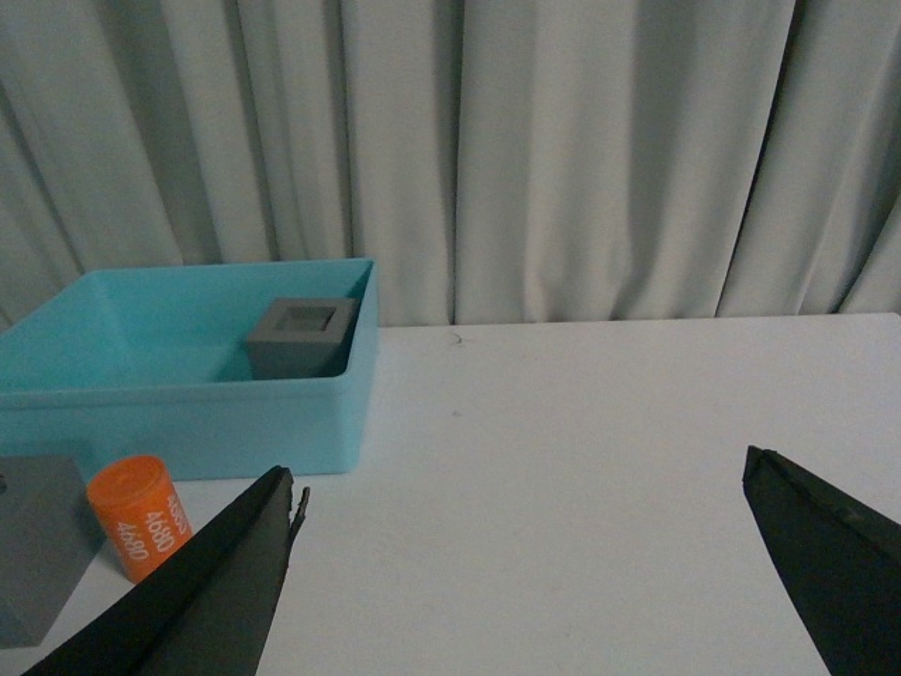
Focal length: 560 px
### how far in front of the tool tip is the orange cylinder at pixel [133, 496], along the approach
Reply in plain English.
Only counting the approach direction, the orange cylinder at pixel [133, 496] is forward of the fingertip plane by 17.9 cm.

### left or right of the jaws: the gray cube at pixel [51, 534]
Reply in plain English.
Relative to the gripper, the gray cube at pixel [51, 534] is on the left.

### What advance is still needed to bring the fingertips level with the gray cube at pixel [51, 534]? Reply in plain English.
In the gripper's forward direction, the gap from the tips to the gray cube at pixel [51, 534] measures 17.6 cm.

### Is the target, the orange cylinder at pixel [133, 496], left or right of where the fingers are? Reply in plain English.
To reach the orange cylinder at pixel [133, 496], the hand has to go left.

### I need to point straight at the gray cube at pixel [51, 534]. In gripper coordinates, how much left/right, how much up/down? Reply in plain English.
The sideways and vertical offset from the gripper's axis to the gray cube at pixel [51, 534] is 27.1 cm to the left and 22.0 cm down.

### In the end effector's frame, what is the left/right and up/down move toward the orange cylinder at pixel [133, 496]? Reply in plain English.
The in-plane displacement from the gripper axis to the orange cylinder at pixel [133, 496] amounts to 20.9 cm to the left and 18.8 cm down.

